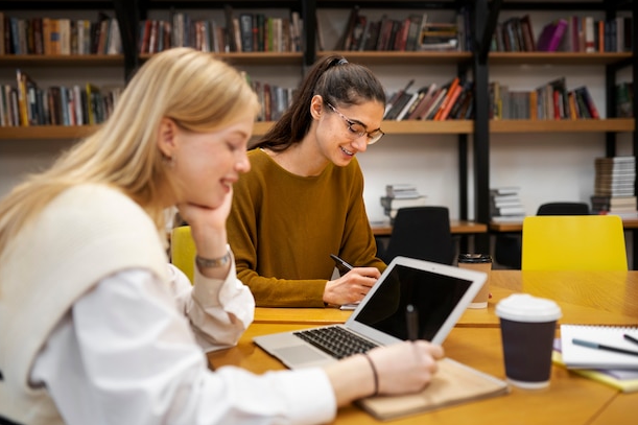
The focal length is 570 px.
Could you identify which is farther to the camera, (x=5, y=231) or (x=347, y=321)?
(x=347, y=321)

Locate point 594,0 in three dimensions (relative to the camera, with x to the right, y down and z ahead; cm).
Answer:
(214, -164, 445)

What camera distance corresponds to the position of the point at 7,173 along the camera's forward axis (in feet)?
13.8

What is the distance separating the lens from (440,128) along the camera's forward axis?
4.01 metres

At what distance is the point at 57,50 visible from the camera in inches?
153

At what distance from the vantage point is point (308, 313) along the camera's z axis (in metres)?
1.44

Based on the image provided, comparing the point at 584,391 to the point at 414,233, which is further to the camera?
the point at 414,233

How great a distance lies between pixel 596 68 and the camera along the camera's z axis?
448cm

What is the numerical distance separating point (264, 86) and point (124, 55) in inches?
37.5

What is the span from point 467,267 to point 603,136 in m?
3.70

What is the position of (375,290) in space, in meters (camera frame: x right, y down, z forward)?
(0.12, 0.17, 1.24)

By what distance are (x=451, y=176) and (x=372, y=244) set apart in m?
2.67

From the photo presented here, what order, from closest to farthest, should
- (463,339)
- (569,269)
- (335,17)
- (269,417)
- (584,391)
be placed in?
(269,417), (584,391), (463,339), (569,269), (335,17)

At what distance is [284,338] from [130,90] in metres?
0.58

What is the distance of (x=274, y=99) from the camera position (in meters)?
4.03

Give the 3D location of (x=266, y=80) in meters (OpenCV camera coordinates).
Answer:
(-0.39, -0.98, 4.26)

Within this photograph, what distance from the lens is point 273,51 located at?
396cm

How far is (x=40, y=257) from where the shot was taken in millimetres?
725

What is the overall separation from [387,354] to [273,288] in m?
0.74

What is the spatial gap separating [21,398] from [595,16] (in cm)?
484

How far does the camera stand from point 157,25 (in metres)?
3.94

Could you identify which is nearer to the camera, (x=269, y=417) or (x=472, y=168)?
(x=269, y=417)

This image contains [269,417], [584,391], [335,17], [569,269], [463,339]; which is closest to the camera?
[269,417]
